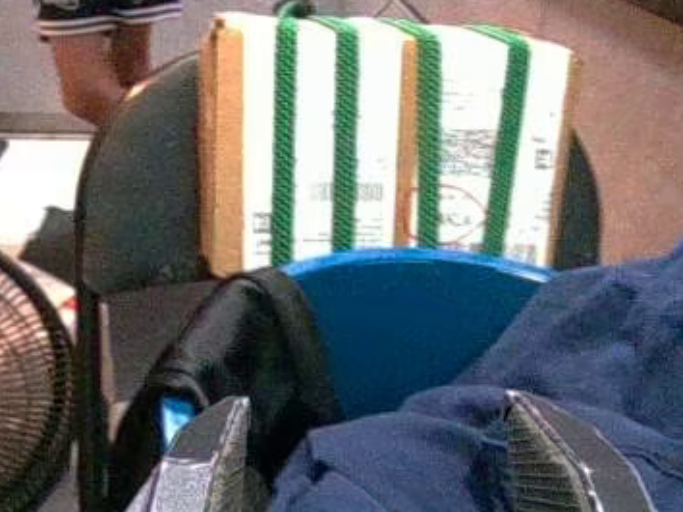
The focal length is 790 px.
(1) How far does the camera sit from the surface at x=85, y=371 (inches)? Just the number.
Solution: 24.0
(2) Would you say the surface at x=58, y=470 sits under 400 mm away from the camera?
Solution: no
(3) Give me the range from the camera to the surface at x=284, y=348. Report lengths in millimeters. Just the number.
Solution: 427
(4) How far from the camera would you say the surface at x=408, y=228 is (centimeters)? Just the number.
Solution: 54.3
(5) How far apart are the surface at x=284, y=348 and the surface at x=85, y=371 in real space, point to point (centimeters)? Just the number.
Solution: 25.5
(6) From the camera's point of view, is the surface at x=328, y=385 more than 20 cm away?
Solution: yes
